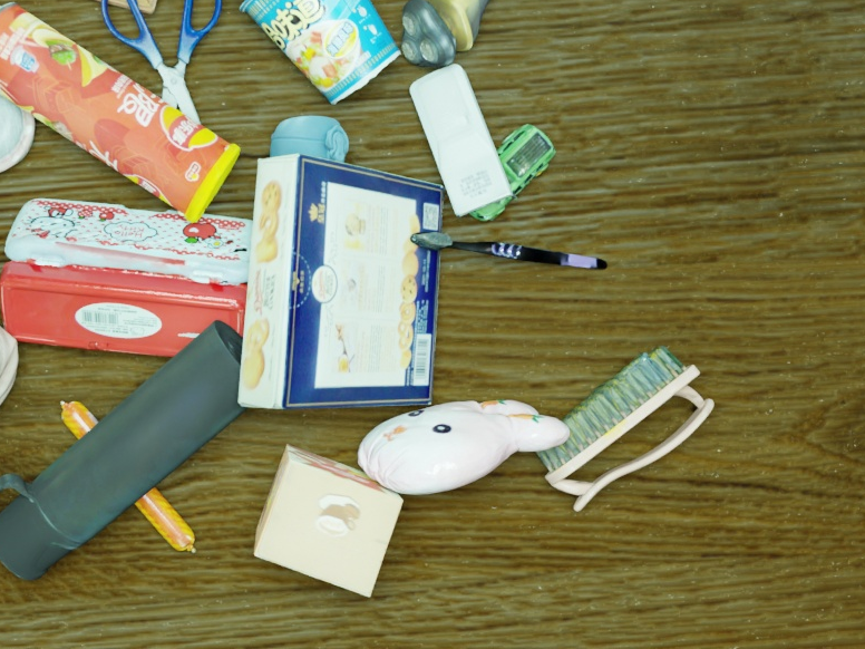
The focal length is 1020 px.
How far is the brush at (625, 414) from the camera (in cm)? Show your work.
Edge pixels: (550, 485), (699, 370)
Real size across the view ≈ 15.3 cm
Size in the image = √((699 - 550)² + (485 - 370)²) = 188 px
Distance from the camera = focal length · real size / size in the image = 1020 · 15.3 / 188 = 83.0 cm
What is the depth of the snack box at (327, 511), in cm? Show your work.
Edge pixels: (266, 500), (389, 543)
Real size across the view ≈ 10.2 cm
Size in the image = √((389 - 266)² + (543 - 500)²) = 130 px
Distance from the camera = focal length · real size / size in the image = 1020 · 10.2 / 130 = 80.0 cm
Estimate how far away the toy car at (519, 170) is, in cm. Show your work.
Edge pixels: (469, 215), (547, 136)
Real size across the view ≈ 9.3 cm
Size in the image = √((547 - 469)² + (215 - 136)²) = 111 px
Distance from the camera = focal length · real size / size in the image = 1020 · 9.3 / 111 = 85.5 cm
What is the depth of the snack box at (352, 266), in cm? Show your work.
Edge pixels: (336, 162), (336, 407)
Real size across the view ≈ 18.7 cm
Size in the image = 407 - 162 = 245 px
Distance from the camera = focal length · real size / size in the image = 1020 · 18.7 / 245 = 77.9 cm
